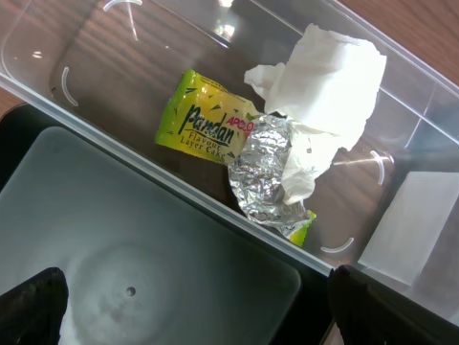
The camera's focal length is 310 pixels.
In the wrist camera view, aligning the jaws with the white napkin at (321, 89) takes a move of eight centimetres right and three centimetres up.
The axial distance from the jaws to the white napkin at (321, 89) is thirteen centimetres.
From the current fingertip position, the yellow-green wrapper at (207, 126) is reached by moving one centimetre right, zero centimetres up and fifteen centimetres forward.
